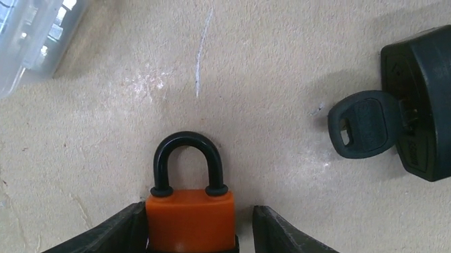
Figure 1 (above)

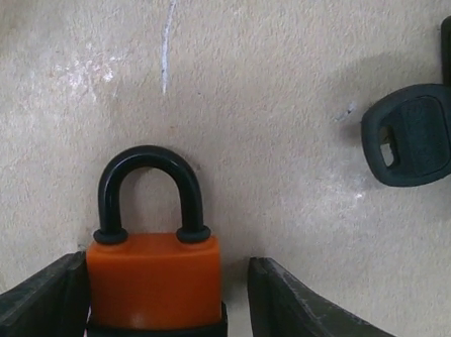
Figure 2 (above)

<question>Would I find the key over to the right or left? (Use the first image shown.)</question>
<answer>right</answer>
